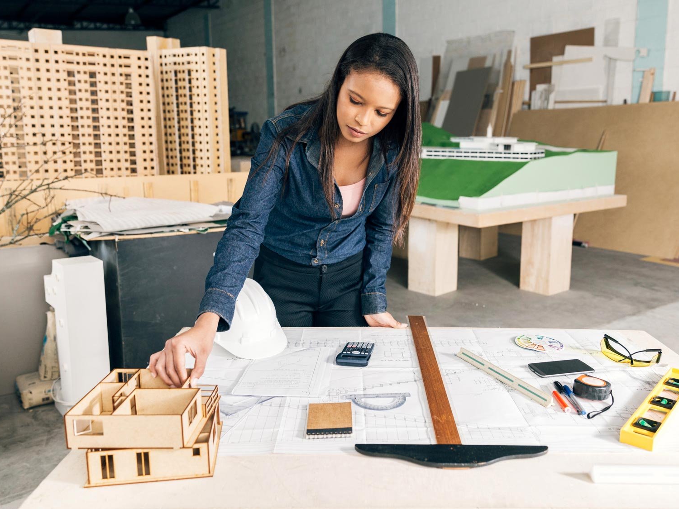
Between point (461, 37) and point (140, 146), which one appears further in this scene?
point (461, 37)

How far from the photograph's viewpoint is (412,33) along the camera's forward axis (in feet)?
23.3

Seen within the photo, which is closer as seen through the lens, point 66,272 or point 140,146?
point 66,272

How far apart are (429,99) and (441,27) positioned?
819 millimetres

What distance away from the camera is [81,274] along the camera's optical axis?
85.1 inches

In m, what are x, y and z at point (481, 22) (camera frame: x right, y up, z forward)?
(1.54, 2.52, 6.23)

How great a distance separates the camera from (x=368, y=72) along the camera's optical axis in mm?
1203

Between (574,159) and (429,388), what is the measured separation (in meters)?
3.06

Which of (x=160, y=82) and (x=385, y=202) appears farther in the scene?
(x=160, y=82)

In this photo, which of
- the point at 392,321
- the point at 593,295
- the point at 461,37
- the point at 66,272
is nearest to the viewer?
the point at 392,321

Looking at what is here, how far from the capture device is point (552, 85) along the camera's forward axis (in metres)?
5.62

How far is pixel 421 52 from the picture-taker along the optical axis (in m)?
7.02

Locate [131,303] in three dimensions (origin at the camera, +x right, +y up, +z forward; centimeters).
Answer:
(-79, -19, 224)

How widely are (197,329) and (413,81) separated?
69 centimetres

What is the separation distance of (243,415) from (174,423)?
23 cm

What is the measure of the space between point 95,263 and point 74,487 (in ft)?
4.95

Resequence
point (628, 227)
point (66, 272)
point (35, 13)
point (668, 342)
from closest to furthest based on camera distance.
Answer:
point (66, 272)
point (668, 342)
point (628, 227)
point (35, 13)

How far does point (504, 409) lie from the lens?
3.25 ft

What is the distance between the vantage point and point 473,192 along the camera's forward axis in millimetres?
3367

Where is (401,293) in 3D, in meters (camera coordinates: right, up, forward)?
(0.41, -0.26, 3.80)

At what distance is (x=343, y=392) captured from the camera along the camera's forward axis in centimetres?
106

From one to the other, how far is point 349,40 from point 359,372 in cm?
752

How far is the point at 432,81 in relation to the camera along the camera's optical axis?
6.95 m
